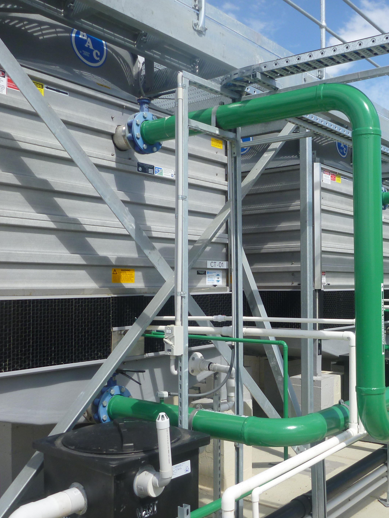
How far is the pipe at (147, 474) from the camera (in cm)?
269.0
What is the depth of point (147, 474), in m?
2.627
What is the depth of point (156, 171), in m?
4.565
